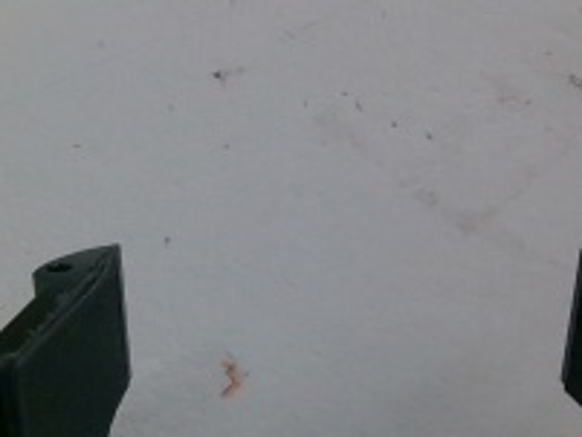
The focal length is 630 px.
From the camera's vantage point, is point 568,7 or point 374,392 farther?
point 568,7

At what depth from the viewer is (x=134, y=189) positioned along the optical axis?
0.218 meters

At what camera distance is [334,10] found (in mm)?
300

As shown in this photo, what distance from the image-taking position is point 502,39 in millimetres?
285

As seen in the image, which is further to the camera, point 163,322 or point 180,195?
point 180,195

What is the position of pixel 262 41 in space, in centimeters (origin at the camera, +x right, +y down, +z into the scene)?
(-1.3, -7.7, 28.0)

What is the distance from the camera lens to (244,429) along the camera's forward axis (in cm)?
16.0

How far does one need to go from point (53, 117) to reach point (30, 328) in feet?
0.617

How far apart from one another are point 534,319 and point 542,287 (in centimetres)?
1.3

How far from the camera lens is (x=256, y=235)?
0.672 ft

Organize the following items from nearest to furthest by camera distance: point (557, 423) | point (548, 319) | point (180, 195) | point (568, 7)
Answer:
point (557, 423)
point (548, 319)
point (180, 195)
point (568, 7)

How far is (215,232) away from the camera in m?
0.205

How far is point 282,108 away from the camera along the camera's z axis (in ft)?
0.819

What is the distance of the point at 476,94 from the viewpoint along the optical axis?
258 mm

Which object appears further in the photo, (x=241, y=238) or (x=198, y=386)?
(x=241, y=238)

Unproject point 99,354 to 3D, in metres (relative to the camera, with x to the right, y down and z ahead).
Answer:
(-0.028, 0.020, 0.089)

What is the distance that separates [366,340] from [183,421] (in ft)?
0.182

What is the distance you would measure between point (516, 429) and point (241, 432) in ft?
0.235

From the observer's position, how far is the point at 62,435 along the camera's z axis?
0.077 m

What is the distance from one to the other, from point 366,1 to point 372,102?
78 millimetres

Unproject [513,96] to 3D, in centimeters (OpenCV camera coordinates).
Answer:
(9.0, -4.9, 25.6)

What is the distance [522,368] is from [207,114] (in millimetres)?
147

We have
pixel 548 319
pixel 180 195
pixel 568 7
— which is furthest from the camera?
pixel 568 7
